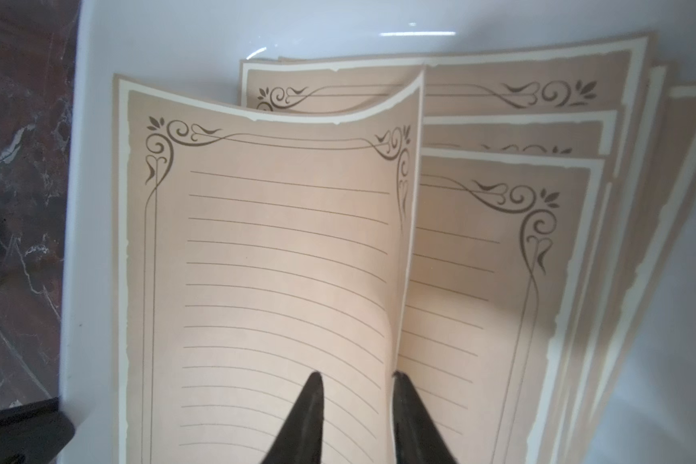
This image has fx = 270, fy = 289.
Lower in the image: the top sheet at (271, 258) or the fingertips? the fingertips
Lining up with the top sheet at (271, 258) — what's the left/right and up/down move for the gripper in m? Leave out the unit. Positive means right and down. -0.050, -0.004
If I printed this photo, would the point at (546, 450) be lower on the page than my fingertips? yes
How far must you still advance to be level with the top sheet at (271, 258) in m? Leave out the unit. 0.070
